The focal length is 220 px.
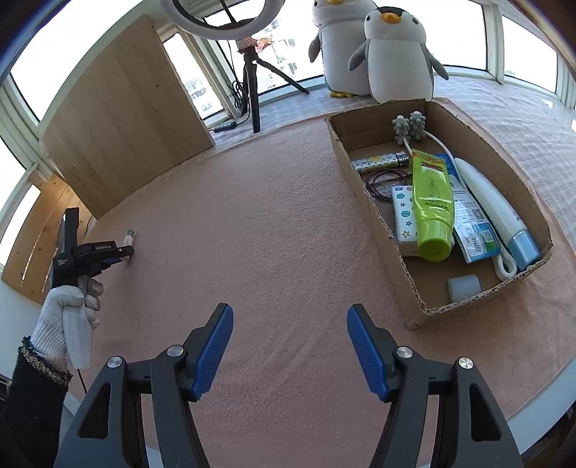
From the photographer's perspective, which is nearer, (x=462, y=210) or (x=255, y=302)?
(x=462, y=210)

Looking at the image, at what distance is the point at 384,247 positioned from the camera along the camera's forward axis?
174 millimetres

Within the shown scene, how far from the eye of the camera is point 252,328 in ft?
0.691

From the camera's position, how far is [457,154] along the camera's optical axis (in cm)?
20.9

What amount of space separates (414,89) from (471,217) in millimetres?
247

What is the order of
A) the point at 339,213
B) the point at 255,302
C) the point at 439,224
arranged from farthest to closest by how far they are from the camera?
1. the point at 339,213
2. the point at 255,302
3. the point at 439,224

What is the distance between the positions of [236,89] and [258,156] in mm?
228

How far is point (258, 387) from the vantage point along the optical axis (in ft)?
0.582

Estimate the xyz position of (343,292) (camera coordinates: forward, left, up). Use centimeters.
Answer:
(20.0, -5.0, -3.9)

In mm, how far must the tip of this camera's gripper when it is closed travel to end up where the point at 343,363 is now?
84

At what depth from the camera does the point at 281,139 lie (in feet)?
1.199

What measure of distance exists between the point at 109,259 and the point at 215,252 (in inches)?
8.84

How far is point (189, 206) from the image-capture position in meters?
0.355

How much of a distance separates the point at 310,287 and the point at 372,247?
0.239 ft

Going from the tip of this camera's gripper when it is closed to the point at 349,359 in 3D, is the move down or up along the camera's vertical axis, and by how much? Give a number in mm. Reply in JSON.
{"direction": "down", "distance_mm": 56}

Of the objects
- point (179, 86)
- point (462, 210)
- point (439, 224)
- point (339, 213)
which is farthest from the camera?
point (179, 86)

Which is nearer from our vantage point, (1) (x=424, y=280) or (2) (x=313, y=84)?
(1) (x=424, y=280)

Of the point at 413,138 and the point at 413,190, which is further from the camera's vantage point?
the point at 413,138

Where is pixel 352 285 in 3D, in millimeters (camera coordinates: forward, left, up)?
(200, -60, -33)

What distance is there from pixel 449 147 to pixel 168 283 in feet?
1.435

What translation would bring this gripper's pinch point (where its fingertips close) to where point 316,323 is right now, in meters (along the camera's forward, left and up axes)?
(0.064, -0.024, -0.030)

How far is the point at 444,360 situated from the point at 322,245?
167mm

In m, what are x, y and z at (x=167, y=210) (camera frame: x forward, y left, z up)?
(0.379, 0.235, 0.076)

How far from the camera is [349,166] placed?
204 millimetres

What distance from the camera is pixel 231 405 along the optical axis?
174mm

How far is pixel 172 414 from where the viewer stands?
0.044 m

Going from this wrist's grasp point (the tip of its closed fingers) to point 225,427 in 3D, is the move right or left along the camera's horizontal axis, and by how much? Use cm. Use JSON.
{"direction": "left", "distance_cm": 6.4}
